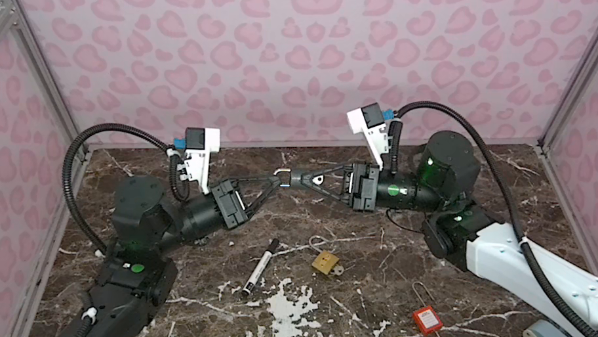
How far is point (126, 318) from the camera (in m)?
0.55
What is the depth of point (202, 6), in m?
0.99
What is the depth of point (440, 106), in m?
0.71
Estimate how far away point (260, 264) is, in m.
1.00
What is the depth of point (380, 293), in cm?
96.9
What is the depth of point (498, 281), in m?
0.59
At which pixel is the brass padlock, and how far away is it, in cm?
(326, 261), 100.1 cm
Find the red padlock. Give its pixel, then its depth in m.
(427, 319), 0.919 m
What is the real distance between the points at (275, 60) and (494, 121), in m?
0.57
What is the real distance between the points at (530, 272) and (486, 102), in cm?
74.8
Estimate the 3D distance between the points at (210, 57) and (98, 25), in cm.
23.5
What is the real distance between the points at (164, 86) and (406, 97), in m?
0.57
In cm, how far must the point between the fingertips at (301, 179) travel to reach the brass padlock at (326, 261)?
35.0
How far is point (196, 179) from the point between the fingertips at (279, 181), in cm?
11.7
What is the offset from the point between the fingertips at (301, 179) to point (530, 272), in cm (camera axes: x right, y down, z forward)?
24.0, 10.3, -17.2
